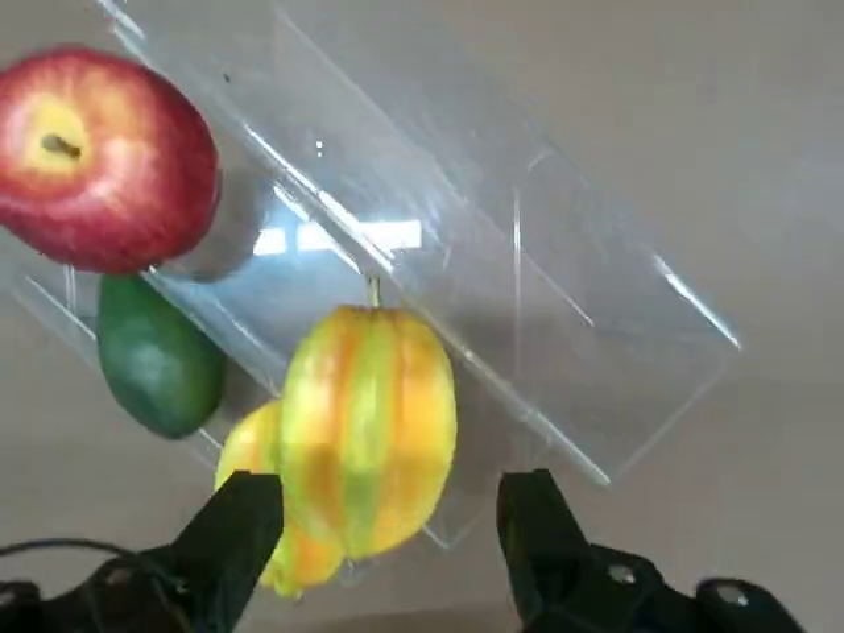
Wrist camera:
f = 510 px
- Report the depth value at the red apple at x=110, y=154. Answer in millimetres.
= 166
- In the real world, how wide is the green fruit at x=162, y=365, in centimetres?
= 5.2
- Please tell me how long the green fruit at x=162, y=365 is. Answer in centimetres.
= 7.6
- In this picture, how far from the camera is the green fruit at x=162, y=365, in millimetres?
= 250
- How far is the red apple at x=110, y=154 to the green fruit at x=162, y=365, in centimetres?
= 11.6
